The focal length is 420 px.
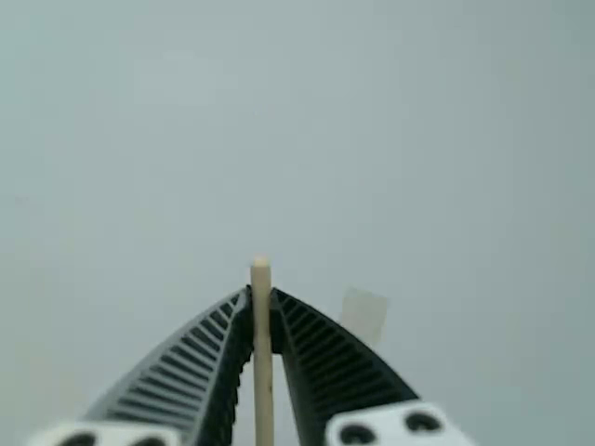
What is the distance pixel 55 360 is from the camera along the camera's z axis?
37.8 centimetres

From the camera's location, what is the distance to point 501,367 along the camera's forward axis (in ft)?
1.50

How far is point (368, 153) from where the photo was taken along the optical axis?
424 mm

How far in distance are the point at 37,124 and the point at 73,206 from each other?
7.5 cm

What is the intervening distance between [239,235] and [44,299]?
179mm

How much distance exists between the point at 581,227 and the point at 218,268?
15.42 inches

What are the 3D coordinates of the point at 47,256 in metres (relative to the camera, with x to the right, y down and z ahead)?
(-0.211, 0.033, 0.371)

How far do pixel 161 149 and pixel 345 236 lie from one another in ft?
0.64

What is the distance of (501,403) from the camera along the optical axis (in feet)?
1.50

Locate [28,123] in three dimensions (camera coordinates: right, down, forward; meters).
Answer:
(-0.223, -0.082, 0.362)

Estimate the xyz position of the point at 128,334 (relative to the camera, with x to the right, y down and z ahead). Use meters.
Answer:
(-0.147, 0.106, 0.389)

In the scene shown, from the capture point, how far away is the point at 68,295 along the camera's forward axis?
14.78 inches

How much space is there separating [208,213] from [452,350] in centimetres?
28.9

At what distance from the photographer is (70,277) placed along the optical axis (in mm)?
375

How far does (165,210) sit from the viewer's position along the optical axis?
0.39m

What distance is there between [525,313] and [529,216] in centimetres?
10.4

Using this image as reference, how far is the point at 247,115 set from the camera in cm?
39.9

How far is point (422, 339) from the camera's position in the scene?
1.443ft
